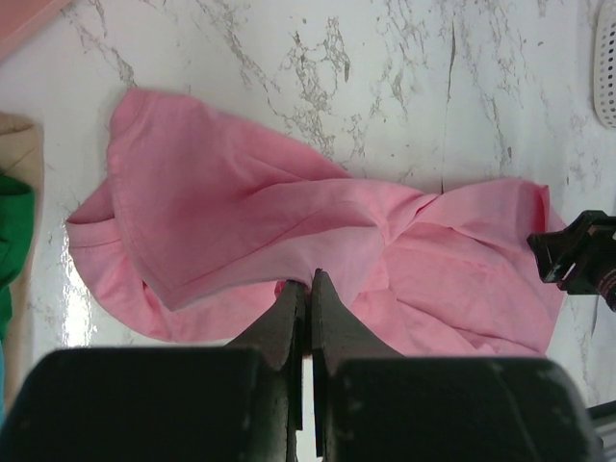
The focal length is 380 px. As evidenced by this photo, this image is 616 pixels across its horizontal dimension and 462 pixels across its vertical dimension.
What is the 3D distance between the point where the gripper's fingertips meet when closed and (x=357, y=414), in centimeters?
11.8

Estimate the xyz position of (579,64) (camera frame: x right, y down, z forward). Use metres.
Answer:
(0.377, -0.238, 0.528)

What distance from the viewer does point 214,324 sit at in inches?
13.08

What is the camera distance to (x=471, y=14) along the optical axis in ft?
1.434

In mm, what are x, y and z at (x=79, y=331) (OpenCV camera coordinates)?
(-185, 78, 294)

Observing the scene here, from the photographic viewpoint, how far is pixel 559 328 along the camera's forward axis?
555mm

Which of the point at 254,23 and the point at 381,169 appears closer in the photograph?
the point at 254,23

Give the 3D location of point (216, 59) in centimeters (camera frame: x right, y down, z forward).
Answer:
(-8.4, -14.9, 32.2)

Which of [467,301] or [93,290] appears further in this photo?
[467,301]

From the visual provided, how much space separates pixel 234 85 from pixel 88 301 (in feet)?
0.710

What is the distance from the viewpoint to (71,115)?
28.1 cm

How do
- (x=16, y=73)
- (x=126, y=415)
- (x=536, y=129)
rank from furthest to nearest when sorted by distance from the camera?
(x=536, y=129), (x=16, y=73), (x=126, y=415)

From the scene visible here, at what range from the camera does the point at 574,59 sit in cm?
52.1

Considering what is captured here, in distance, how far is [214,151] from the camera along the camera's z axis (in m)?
0.322

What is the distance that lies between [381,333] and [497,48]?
371mm

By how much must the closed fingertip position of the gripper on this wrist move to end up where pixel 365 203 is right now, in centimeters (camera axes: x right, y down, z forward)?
(5.3, -4.7, 22.4)

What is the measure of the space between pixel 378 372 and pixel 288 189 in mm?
316

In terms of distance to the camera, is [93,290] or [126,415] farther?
[93,290]

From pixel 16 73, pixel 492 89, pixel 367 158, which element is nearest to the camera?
pixel 16 73

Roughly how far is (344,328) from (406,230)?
338 millimetres

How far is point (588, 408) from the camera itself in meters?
0.607

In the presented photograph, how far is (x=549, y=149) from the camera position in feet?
1.686

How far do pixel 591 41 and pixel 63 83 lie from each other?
658 mm

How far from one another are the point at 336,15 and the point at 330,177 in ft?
0.519

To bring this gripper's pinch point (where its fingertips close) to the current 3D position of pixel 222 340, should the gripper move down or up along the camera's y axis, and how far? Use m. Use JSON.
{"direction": "down", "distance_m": 0.078}

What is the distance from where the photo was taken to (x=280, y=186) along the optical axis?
1.121ft

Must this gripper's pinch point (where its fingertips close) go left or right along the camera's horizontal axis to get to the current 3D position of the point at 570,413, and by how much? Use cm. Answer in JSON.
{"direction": "right", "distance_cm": 2.3}
